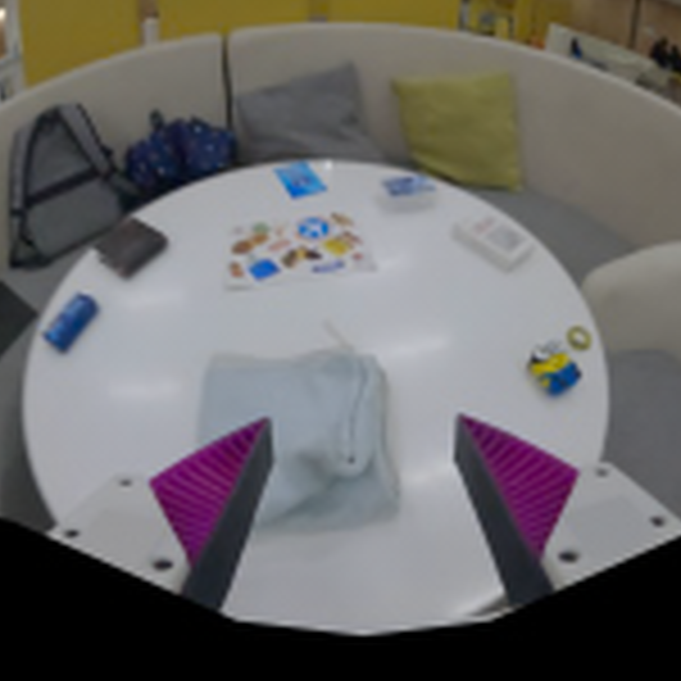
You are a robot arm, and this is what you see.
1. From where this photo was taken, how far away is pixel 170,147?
1.022 m.
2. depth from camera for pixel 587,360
0.447 m.
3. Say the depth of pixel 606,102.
0.845 m.
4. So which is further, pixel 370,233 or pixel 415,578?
Pixel 370,233.
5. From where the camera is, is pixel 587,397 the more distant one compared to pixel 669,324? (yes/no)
No.
